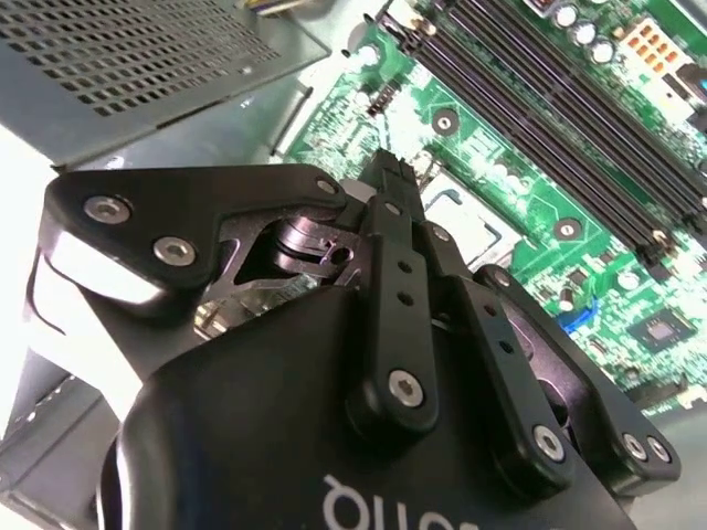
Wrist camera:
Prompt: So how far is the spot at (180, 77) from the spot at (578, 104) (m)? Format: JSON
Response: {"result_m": 0.144}

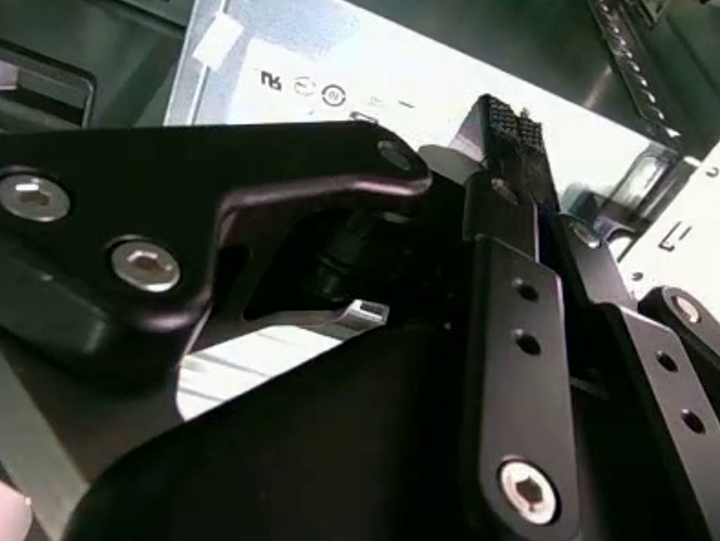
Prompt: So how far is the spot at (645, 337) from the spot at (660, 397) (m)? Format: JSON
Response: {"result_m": 0.014}

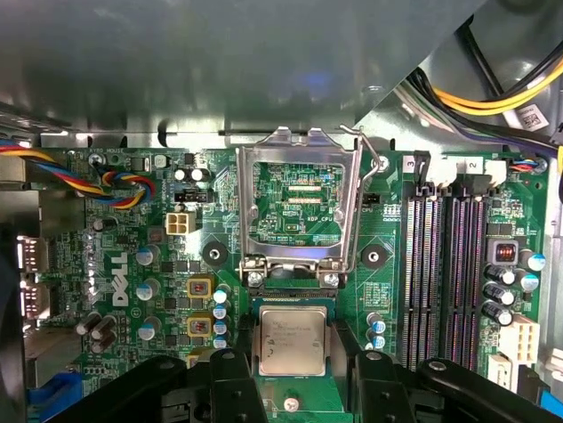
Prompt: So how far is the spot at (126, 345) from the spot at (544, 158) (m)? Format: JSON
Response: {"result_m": 0.218}

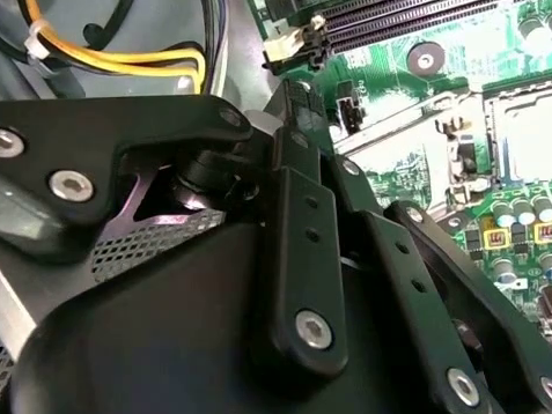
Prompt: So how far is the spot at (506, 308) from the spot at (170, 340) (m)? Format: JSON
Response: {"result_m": 0.083}

